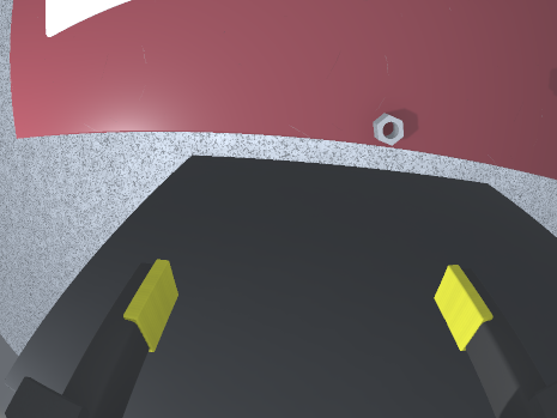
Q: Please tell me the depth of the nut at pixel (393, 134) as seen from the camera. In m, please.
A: 0.237 metres.
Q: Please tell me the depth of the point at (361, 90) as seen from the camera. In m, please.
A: 0.226 metres.
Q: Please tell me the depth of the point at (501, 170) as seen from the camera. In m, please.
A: 1.077 metres.
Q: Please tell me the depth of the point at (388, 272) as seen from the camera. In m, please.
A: 0.516 metres.
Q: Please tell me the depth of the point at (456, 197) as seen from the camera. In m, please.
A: 0.908 metres.
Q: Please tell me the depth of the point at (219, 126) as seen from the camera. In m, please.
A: 0.247 metres.
